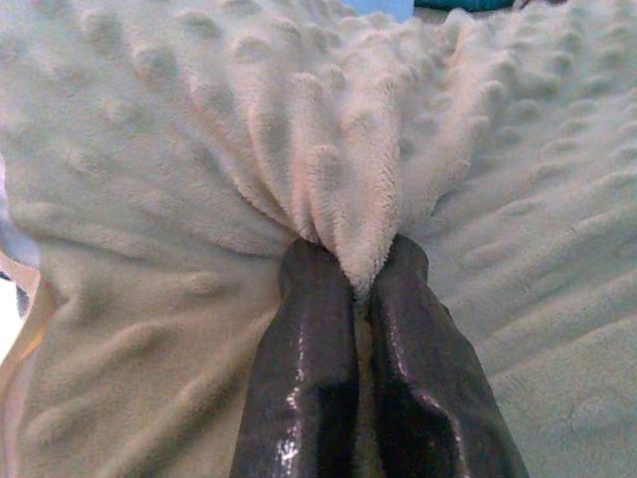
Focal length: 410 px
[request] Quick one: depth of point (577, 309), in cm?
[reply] 9.3
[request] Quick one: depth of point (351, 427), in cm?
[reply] 6.2
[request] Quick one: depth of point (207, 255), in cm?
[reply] 9.6
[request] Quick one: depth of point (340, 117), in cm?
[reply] 10.1
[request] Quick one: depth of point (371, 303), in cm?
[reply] 7.6
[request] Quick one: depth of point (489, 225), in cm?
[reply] 10.8
